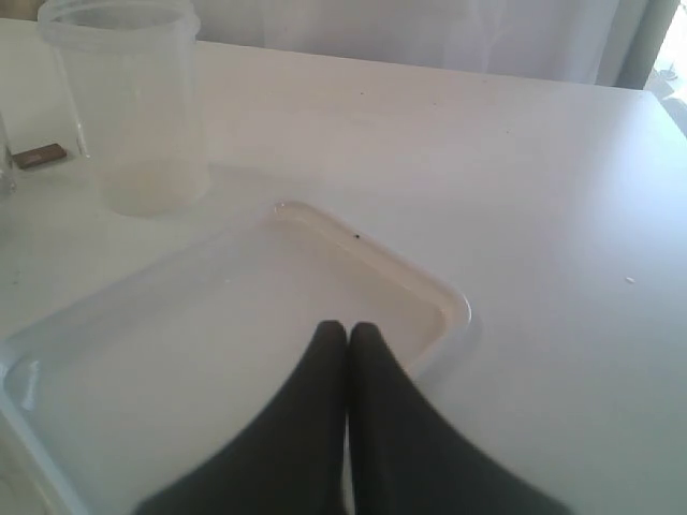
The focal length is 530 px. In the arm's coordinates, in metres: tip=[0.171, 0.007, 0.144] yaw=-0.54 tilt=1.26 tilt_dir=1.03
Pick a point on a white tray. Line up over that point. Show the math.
White tray: at (130, 385)
Spot straight below the gripper: below the picture
Gap right in the picture ≈ -0.102 m
Gap up in the picture ≈ 0.089 m
Picture right, in the arm's axes = (cos(yaw), sin(yaw)) = (cos(-0.54), sin(-0.54)) = (0.858, -0.514)
Picture up, in the arm's axes = (-sin(yaw), cos(yaw)) = (0.514, 0.858)
Move = gap right * picture right + gap up * picture up = -0.102 * (0.858, -0.514) + 0.089 * (0.514, 0.858) = (-0.042, 0.129) m
Goal = tip + move = (0.171, 0.007) + (-0.042, 0.129) = (0.129, 0.136) m
Length of the move = sqrt((-0.042)^2 + 0.129^2) = 0.136 m
Lined up before moving (within 0.02 m)? 0.136 >= 0.02, so no
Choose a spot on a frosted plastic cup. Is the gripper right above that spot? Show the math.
Frosted plastic cup: at (122, 50)
Spot straight below the gripper: below the picture
Gap right in the picture ≈ -0.124 m
Gap up in the picture ≈ 0.226 m
Picture right, in the arm's axes = (cos(yaw), sin(yaw)) = (cos(-0.54), sin(-0.54)) = (0.858, -0.514)
Picture up, in the arm's axes = (-sin(yaw), cos(yaw)) = (0.514, 0.858)
Move = gap right * picture right + gap up * picture up = -0.124 * (0.858, -0.514) + 0.226 * (0.514, 0.858) = (0.010, 0.258) m
Goal = tip + move = (0.171, 0.007) + (0.010, 0.258) = (0.181, 0.265) m
Length of the move = sqrt(0.010^2 + 0.258^2) = 0.258 m
Lined up (within 0.02 m)? 0.258 >= 0.02, so no
